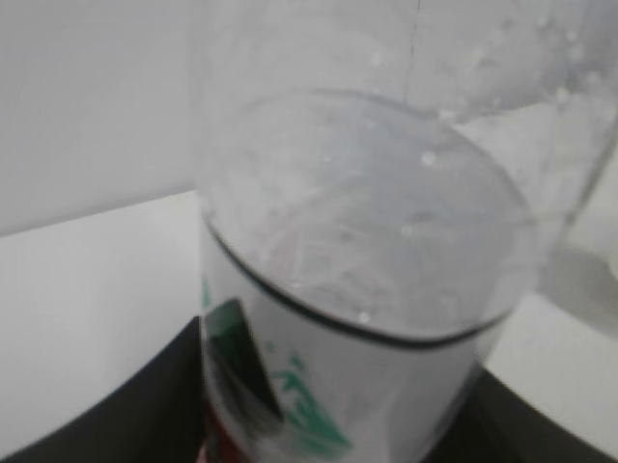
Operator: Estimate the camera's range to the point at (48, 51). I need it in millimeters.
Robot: 316 millimeters.
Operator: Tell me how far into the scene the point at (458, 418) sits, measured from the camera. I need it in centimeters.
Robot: 7.8 centimeters.
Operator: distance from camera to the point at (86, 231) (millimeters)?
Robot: 343 millimeters.
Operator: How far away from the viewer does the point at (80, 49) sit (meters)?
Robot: 0.327 meters.
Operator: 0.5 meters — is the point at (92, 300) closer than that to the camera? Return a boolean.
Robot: True
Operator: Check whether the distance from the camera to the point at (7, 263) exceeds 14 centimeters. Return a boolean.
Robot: True
